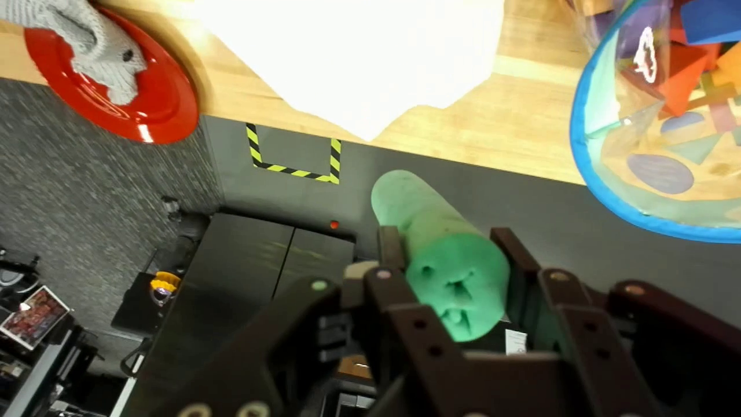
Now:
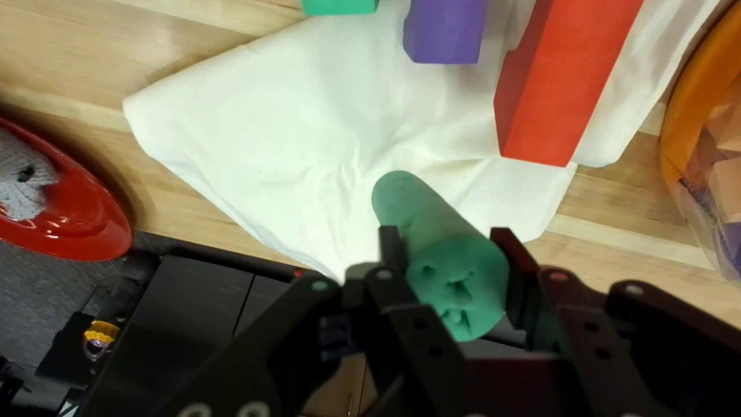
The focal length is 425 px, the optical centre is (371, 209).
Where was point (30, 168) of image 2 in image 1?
[130, 52]
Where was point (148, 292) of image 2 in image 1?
[200, 248]
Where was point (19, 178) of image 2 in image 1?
[124, 58]
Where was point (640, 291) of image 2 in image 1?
on the gripper
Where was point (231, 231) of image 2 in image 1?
[268, 104]
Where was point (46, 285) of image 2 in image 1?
[113, 252]
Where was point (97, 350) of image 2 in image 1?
[163, 297]
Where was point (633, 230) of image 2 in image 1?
[559, 64]
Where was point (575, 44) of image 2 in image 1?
out of view
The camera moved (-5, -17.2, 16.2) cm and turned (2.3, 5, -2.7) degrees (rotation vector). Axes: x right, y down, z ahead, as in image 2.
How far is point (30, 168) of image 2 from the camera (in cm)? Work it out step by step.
Same point in image 1: (130, 52)
Lens distortion: small
Without the rotation = (130, 52) rotated by (-2.3, -5, 2.7) degrees = (90, 51)
Parallax in y = 51 − 168 = -117 px
Pixels from centre = 51 − 209 = -158 px
Depth = (focal length × move down − pixels from centre × move ahead) ÷ parallax = (425 × (-17.2) − (-158) × 16.2) ÷ (-117) = (-7310 − (-2559.6)) ÷ (-117) = -4750.4 ÷ (-117) = 40.6 cm
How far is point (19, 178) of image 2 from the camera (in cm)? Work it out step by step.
Same point in image 1: (124, 58)
Lens distortion: small
Without the rotation = (124, 58) rotated by (-2.3, -5, 2.7) degrees = (83, 56)
Parallax in y = 56 − 178 = -122 px
Pixels from centre = 56 − 209 = -153 px
Depth = (focal length × move down − pixels from centre × move ahead) ÷ parallax = (425 × (-17.2) − (-153) × 16.2) ÷ (-122) = (-7310 − (-2478.6)) ÷ (-122) = -4831.4 ÷ (-122) = 39.6 cm
